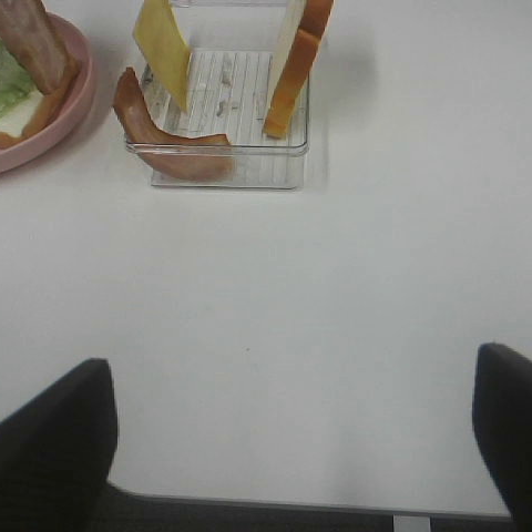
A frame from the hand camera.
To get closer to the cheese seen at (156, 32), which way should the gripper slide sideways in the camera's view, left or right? left
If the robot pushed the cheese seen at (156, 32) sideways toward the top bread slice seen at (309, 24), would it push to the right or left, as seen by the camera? right
